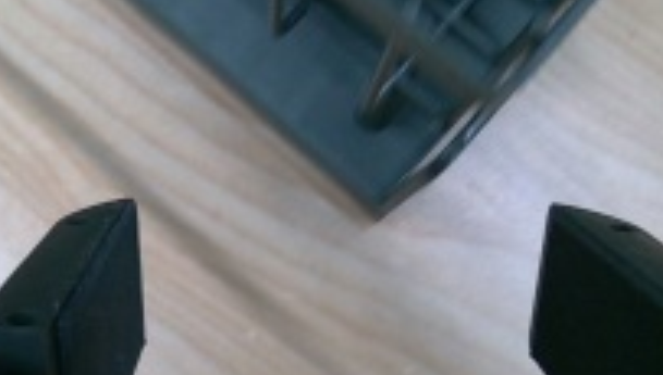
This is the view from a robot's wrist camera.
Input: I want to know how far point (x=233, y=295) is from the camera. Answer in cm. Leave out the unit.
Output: 19.8
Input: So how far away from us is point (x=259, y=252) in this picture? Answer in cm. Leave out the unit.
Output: 20.1
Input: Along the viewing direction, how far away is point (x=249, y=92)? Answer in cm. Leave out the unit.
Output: 19.8
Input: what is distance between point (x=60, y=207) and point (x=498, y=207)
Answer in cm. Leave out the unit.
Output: 12.6
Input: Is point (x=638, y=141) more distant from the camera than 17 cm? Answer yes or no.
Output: Yes.
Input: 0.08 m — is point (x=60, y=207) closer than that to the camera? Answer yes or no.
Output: No.
